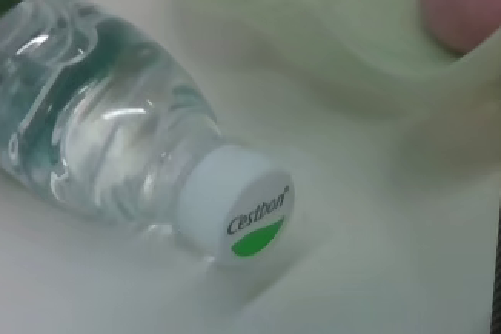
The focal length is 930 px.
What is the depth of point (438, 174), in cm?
30.5
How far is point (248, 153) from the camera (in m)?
0.258
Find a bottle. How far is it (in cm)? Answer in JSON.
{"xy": [80, 100], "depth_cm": 25.4}
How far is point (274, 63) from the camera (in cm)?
34.4
